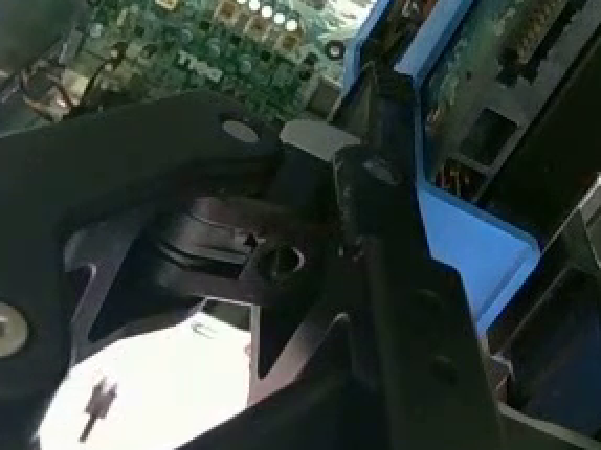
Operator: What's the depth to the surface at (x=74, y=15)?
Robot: Maybe 18.4 inches.
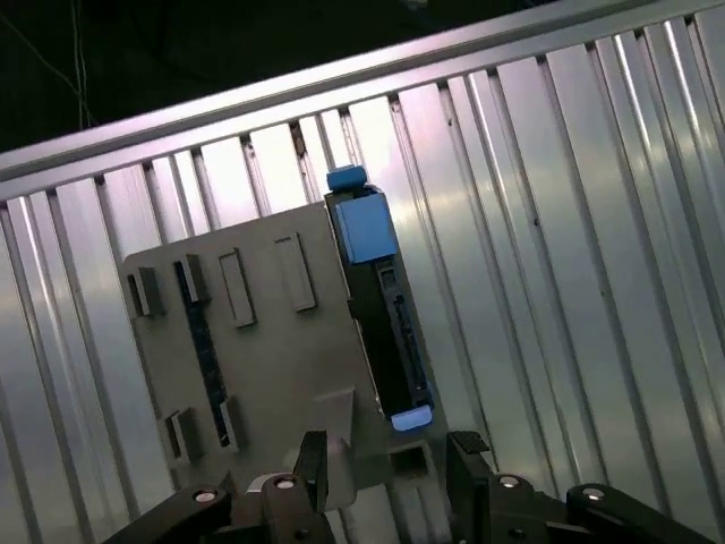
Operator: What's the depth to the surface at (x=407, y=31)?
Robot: Maybe 45.9 inches.
